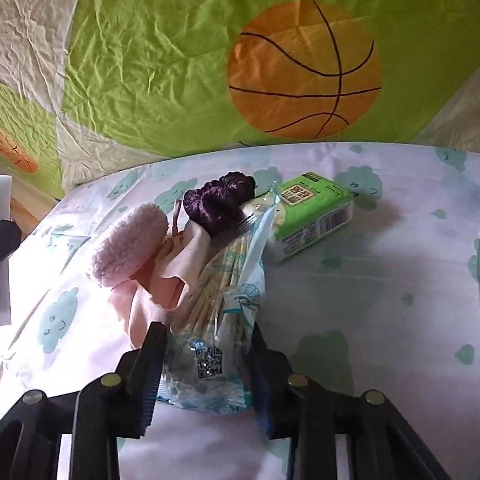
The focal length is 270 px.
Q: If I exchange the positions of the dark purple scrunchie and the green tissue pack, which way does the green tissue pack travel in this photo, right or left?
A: left
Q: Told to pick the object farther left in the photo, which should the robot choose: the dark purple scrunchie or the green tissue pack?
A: the dark purple scrunchie
